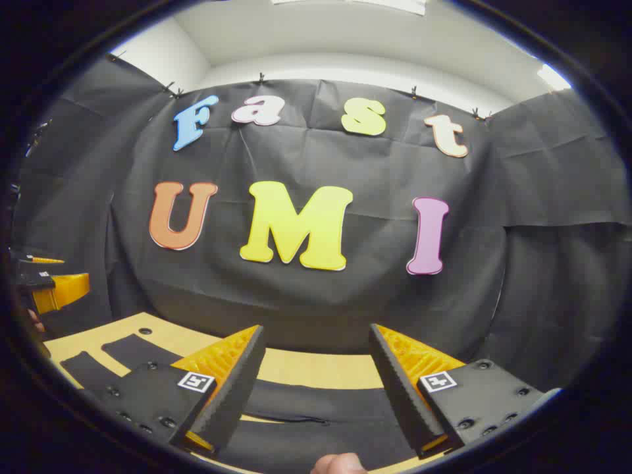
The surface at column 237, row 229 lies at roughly 66.4 cm from the camera.
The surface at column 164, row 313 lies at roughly 58.0 cm from the camera.
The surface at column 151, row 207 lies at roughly 58.5 cm from the camera.
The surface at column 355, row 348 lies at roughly 66.9 cm from the camera.
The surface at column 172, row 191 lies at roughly 62.4 cm from the camera.
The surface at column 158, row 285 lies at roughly 58.0 cm from the camera.
